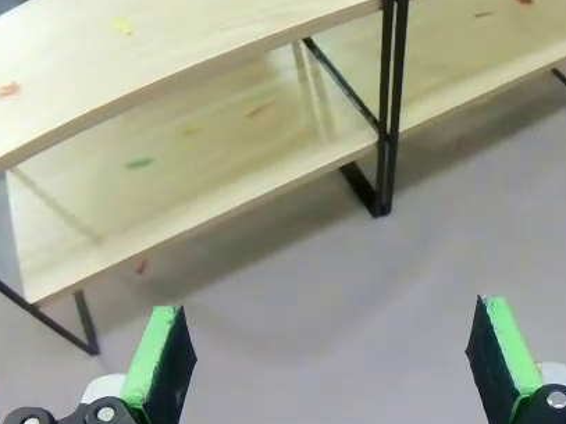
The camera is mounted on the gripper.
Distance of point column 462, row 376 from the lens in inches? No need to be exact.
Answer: 21
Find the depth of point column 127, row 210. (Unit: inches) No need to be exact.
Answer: 20
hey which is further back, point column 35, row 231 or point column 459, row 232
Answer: point column 459, row 232
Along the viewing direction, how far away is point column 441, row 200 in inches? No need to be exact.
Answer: 25
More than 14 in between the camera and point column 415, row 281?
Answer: yep
